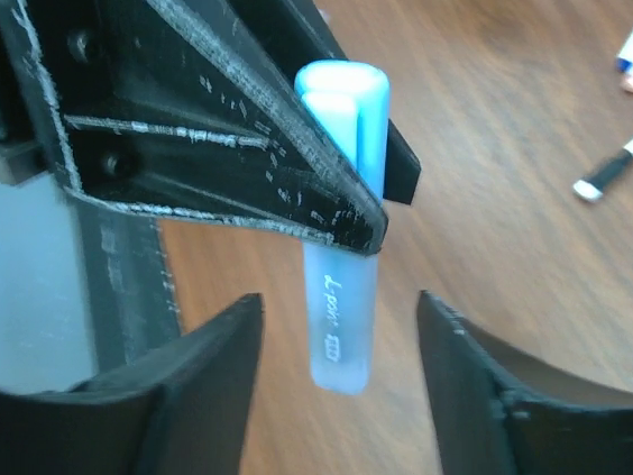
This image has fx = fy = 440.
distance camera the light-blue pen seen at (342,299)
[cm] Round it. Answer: 13
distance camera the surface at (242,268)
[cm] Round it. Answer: 41
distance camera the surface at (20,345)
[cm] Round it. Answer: 52
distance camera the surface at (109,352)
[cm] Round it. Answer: 45
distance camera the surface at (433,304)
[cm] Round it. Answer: 13
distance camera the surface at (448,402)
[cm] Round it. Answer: 10
